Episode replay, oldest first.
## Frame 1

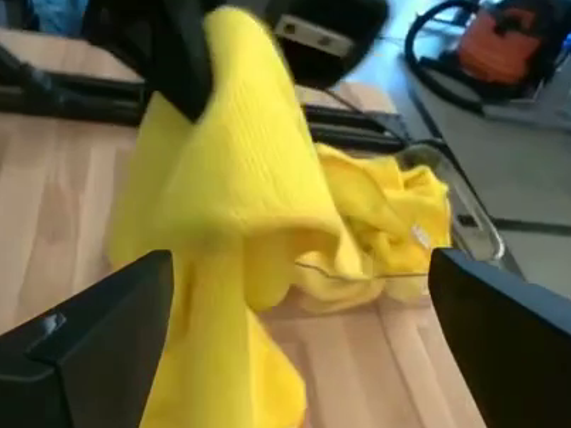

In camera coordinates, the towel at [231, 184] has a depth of 12.8 centimeters.
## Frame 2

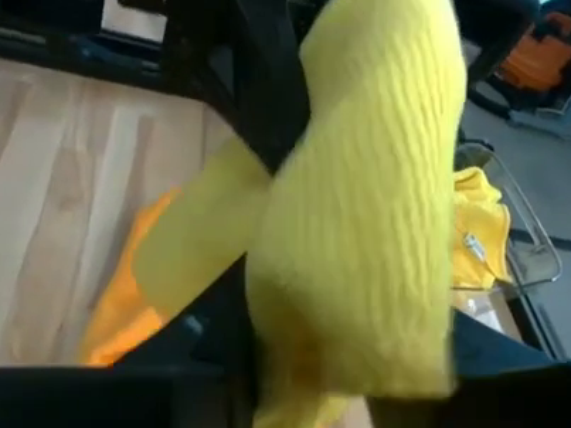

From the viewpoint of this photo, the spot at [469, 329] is 7.0 centimeters away.
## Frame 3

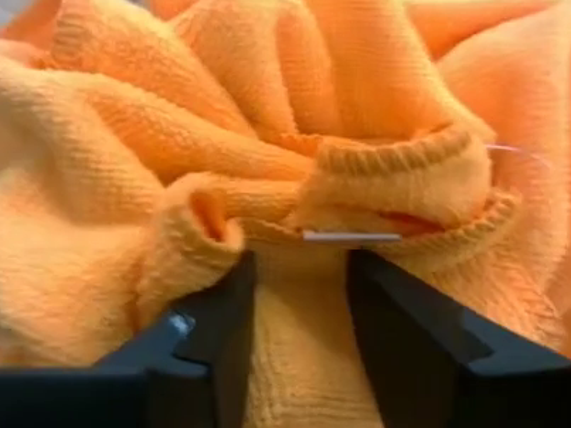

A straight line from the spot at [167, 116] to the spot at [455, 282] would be 7.0 centimeters long.
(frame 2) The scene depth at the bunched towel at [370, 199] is 7.2 centimeters.
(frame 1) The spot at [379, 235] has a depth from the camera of 44.4 centimeters.
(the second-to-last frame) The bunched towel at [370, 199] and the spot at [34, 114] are 47.0 centimeters apart.
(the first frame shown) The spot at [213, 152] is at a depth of 13.1 centimeters.
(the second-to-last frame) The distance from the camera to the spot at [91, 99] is 48.7 centimeters.
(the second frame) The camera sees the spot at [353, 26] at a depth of 9.4 centimeters.
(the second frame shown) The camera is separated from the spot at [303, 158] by 8.4 centimeters.
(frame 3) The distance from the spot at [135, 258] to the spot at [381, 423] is 5.9 centimeters.
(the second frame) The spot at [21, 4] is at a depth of 14.9 centimeters.
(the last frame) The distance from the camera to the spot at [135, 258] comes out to 8.8 centimeters.
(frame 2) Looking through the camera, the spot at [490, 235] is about 40.3 centimeters away.
